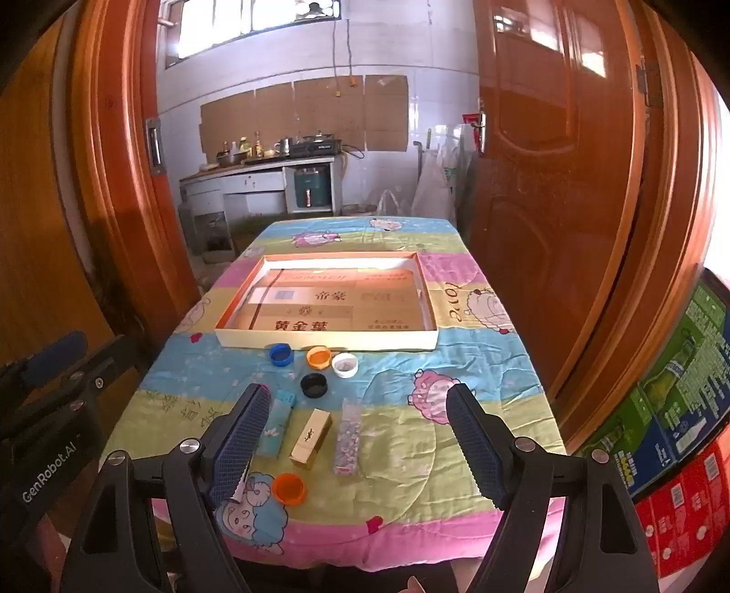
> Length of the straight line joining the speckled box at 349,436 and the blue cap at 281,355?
Around 15.3 centimeters.
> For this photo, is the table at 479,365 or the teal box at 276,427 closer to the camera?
The teal box.
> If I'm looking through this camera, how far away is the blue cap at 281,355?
Around 35.1 centimeters.
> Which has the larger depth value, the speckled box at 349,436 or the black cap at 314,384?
The black cap.
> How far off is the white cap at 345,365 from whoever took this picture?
Around 33.6 centimeters.
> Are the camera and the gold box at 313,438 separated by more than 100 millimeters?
Yes.
